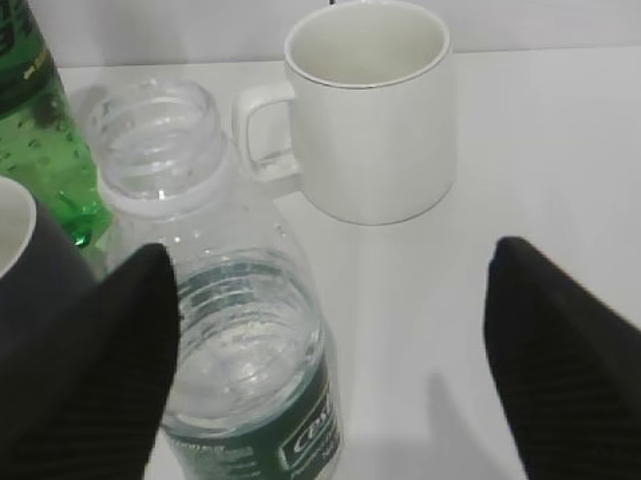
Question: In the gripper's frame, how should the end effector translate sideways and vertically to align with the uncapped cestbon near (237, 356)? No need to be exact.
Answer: Left 2 centimeters; down 4 centimeters

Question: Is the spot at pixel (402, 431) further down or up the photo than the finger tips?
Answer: Down

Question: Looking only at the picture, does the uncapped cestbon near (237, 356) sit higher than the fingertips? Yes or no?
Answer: No

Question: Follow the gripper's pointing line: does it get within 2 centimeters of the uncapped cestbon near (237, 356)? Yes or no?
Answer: No

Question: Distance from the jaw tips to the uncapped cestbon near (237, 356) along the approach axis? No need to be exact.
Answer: 4 centimeters

